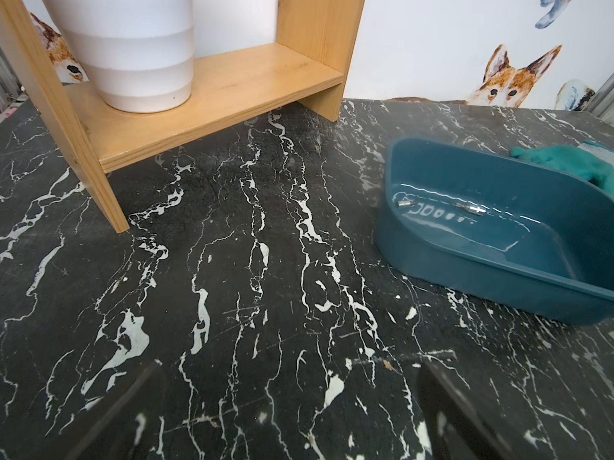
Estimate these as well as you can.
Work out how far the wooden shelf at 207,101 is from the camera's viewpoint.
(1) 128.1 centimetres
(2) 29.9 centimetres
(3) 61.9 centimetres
2

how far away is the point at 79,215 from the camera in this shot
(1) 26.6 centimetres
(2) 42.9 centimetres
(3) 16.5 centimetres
1

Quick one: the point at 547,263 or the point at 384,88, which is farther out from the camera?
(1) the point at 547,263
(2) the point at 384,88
2

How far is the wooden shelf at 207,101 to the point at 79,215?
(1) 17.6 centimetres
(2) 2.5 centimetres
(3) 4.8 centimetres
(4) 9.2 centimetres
1

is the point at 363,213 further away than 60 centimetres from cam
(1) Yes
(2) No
2

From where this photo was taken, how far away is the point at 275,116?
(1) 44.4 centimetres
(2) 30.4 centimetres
1

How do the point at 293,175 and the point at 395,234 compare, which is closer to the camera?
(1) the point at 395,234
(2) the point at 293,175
1

